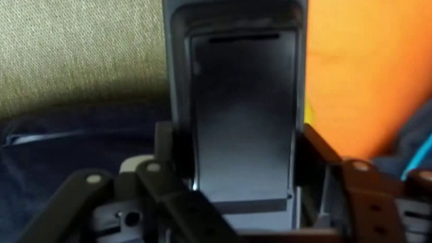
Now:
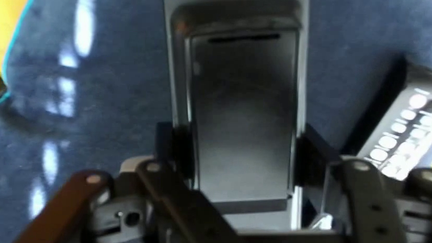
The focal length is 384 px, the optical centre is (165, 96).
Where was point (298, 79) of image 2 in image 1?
moved
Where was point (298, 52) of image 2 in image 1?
moved
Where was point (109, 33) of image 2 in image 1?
out of view
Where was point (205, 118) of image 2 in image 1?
moved
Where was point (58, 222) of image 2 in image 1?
on the gripper
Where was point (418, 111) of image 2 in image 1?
out of view
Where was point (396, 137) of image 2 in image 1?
out of view
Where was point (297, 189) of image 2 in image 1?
moved
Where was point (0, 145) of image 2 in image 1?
out of view
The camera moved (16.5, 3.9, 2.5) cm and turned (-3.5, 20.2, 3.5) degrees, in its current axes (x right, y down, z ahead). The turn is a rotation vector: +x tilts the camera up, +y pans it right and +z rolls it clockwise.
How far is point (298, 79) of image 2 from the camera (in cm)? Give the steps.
Match in image 1: it moved, so can't triangulate
Estimated depth ≈ 13.6 cm
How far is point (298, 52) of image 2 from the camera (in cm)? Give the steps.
Match in image 1: it moved, so can't triangulate
Estimated depth ≈ 13.1 cm
